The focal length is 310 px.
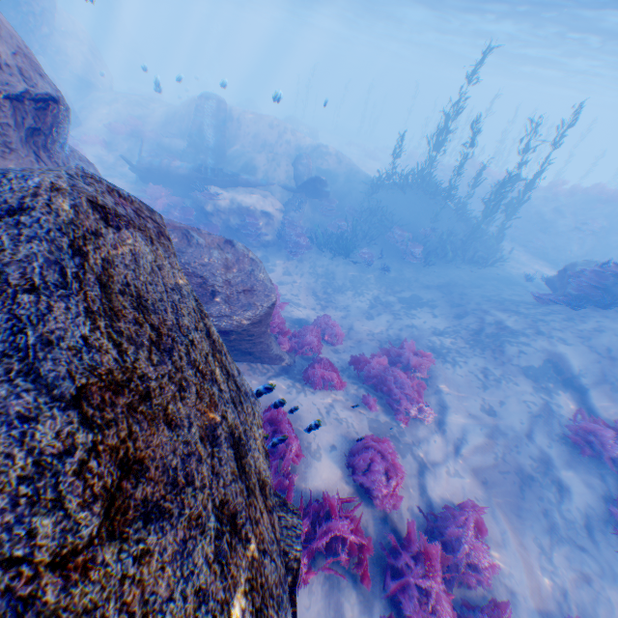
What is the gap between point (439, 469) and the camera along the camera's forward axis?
6891 millimetres

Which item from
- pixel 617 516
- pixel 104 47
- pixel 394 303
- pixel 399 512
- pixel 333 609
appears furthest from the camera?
pixel 104 47

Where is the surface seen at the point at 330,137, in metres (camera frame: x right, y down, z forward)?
(3.06, -24.16, 43.56)

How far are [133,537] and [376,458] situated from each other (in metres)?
5.12

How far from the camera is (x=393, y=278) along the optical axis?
14.9 metres

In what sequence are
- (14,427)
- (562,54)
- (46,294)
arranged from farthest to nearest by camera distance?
(562,54) > (46,294) > (14,427)

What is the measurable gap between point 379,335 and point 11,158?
10.4 m

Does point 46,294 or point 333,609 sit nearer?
point 46,294

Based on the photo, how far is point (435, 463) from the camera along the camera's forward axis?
698 cm

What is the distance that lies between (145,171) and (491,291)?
1864 cm

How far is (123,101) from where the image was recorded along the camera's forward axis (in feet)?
76.0

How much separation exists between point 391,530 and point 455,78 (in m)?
93.4

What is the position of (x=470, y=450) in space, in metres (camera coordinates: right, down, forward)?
(3.91, 3.42, 7.46)

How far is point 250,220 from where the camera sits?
14953mm

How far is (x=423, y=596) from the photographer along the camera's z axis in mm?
4480

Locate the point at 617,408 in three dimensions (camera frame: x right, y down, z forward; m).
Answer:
(8.00, 2.59, 8.02)

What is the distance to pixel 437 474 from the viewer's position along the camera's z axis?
679 cm

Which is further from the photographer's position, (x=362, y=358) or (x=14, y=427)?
(x=362, y=358)

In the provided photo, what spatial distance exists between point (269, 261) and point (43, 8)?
62.8 feet

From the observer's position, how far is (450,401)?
8.55 meters

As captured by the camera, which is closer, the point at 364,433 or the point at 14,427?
the point at 14,427

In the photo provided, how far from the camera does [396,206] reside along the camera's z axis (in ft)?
57.8

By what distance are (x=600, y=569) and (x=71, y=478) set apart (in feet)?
30.1
